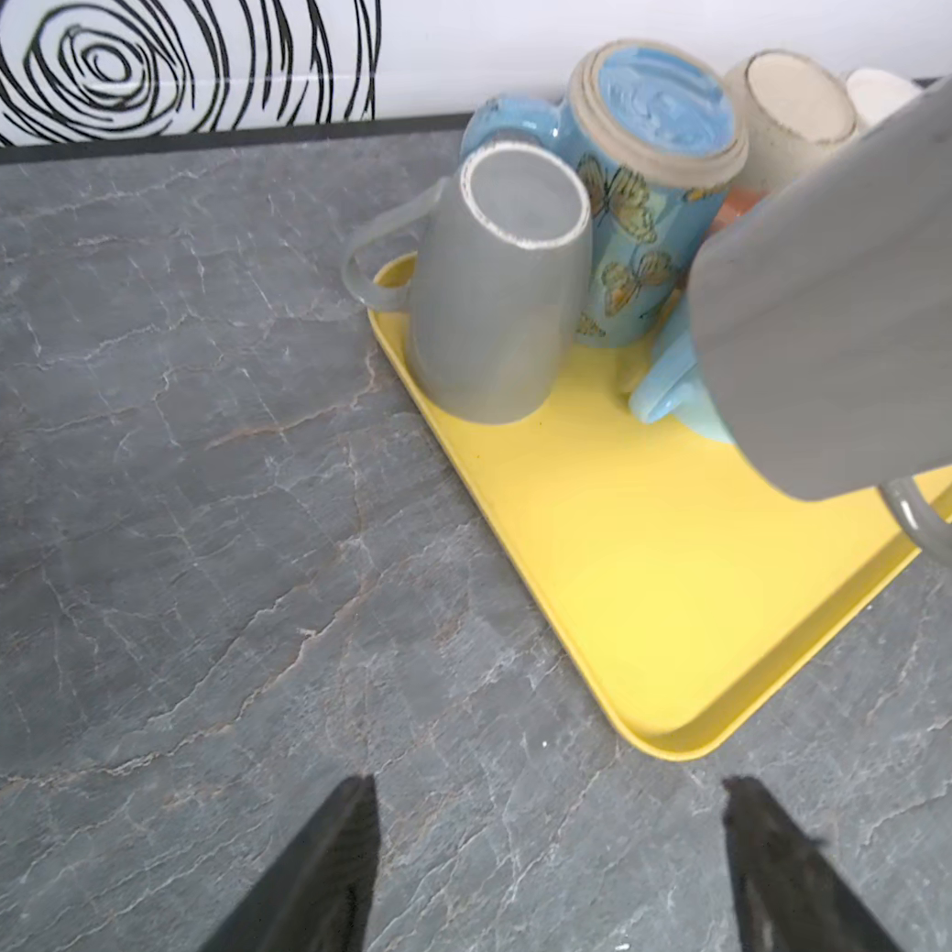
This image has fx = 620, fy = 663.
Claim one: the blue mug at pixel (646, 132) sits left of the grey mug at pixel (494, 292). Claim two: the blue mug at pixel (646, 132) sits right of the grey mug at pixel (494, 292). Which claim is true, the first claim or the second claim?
The second claim.
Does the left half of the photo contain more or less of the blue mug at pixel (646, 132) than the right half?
Less.
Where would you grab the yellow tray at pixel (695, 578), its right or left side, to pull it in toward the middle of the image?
Left.
